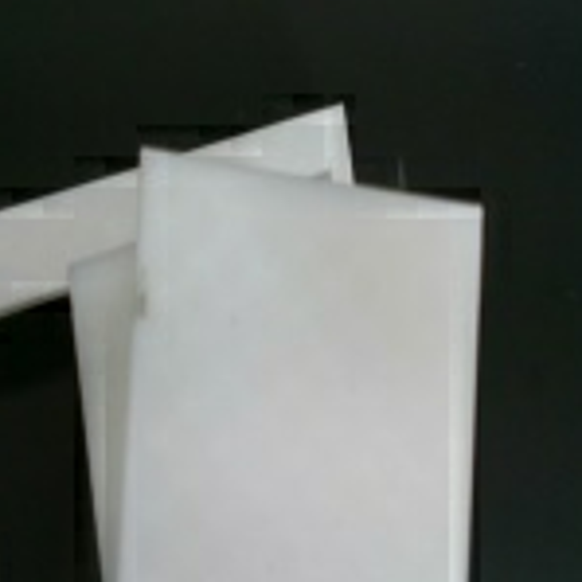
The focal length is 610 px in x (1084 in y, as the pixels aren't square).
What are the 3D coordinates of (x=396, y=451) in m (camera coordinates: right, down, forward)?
(0.017, 0.015, 0.103)

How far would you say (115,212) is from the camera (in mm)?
229

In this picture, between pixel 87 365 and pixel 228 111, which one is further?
pixel 228 111

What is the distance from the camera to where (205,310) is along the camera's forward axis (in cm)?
9.9

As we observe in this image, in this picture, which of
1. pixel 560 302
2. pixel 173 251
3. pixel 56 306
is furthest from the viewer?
pixel 560 302

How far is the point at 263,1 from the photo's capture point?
271mm

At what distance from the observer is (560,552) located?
11.35 inches

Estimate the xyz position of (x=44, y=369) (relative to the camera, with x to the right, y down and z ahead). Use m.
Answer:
(-0.103, 0.018, 0.255)

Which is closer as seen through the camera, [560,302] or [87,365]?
[87,365]

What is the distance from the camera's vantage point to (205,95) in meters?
0.267

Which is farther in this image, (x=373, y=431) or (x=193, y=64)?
(x=193, y=64)

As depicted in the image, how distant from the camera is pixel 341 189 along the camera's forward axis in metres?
0.102

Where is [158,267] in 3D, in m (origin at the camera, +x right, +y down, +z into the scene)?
(-0.021, -0.002, 0.098)

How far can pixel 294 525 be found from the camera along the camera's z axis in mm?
101

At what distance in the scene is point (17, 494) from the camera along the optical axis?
25.3 centimetres

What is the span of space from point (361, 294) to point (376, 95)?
185mm

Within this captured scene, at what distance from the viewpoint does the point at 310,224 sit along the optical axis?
0.101 m

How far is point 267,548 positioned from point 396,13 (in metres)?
0.209

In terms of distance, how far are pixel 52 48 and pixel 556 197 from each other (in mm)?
228

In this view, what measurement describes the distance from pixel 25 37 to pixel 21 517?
0.113 metres

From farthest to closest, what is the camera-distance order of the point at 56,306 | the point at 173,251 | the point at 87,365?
the point at 56,306 > the point at 87,365 > the point at 173,251

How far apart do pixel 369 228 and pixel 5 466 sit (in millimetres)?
205
